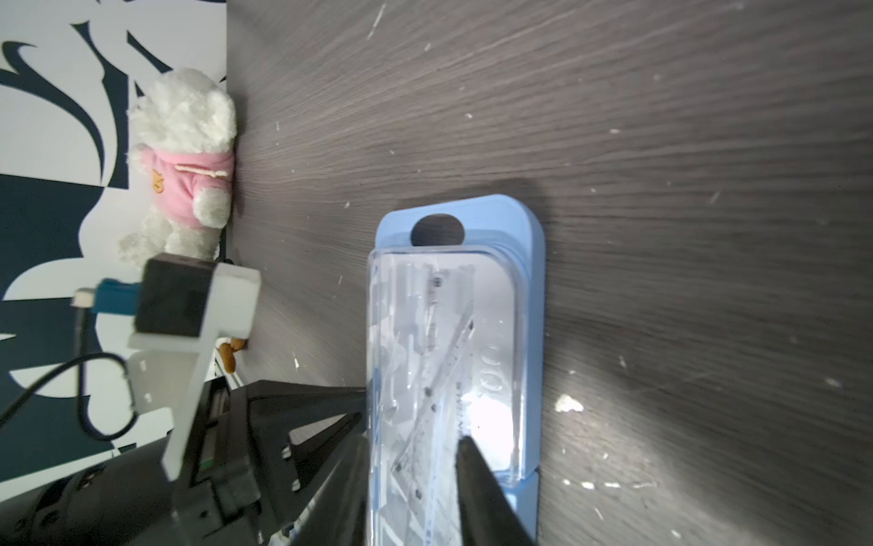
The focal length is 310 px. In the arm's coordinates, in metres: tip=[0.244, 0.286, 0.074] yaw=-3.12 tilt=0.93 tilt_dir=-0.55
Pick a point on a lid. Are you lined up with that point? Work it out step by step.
Lid: pixel (491, 331)
Where the gripper would land if lowered straight down: (501, 410)
Offset right in the picture ≈ -0.004 m
Offset up in the picture ≈ 0.029 m
Picture right, in the arm's axes = (cos(yaw), sin(yaw)) = (cos(-3.12), sin(-3.12)) = (-1.000, -0.022)
Picture up, in the arm's axes = (-sin(yaw), cos(yaw)) = (0.022, -1.000)
Move = offset right × picture right + offset up × picture up = -0.004 × (-1.000, -0.022) + 0.029 × (0.022, -1.000) = (0.005, -0.029) m
Target = tip + move = (0.244, 0.286) + (0.005, -0.029) = (0.249, 0.257) m
Distance to move = √(0.005² + (-0.029)²) = 0.029 m
Lined up (within 0.02 m)? 0.029 ≥ 0.02, so no
